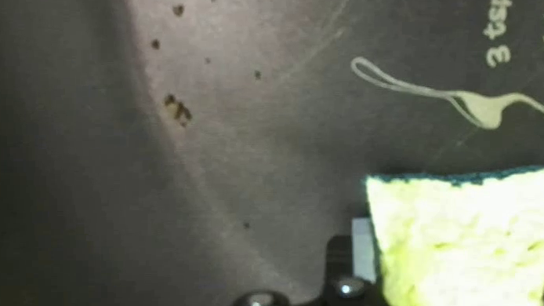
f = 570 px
<question>What depth would a depth sensor at the camera report for the surface at <533, 86>? Round it. Reply in plain English.</question>
<answer>About 14 centimetres.</answer>
<question>Checking: how far is the surface at <68, 264> from my camera right now? Round it. Reply in plain English.</question>
<answer>It's about 15 centimetres away.</answer>
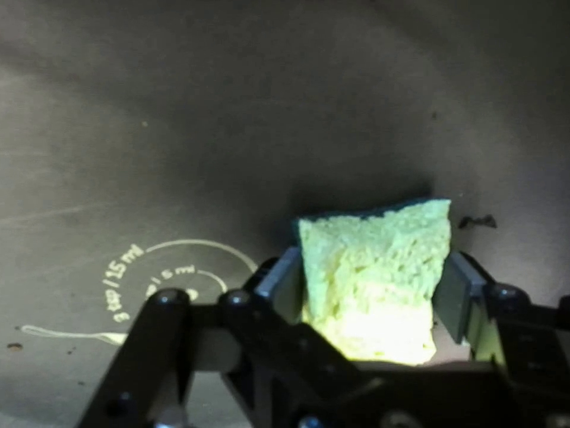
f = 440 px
<question>What depth would a depth sensor at the camera report for the surface at <513, 342>? Round it. Reply in plain English.</question>
<answer>About 9 centimetres.</answer>
<question>Checking: how far is the surface at <294, 119> from my camera right now? Round it. Reply in plain English.</question>
<answer>It's about 13 centimetres away.</answer>
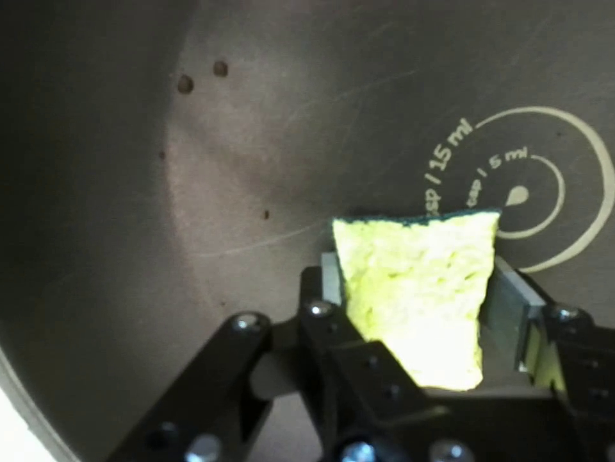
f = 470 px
<question>What depth would a depth sensor at the camera report for the surface at <427, 65>? Round it. Reply in plain English.</question>
<answer>About 14 centimetres.</answer>
<question>Checking: how far is the surface at <20, 440> from my camera right now? Round it. Reply in plain English.</question>
<answer>It's about 23 centimetres away.</answer>
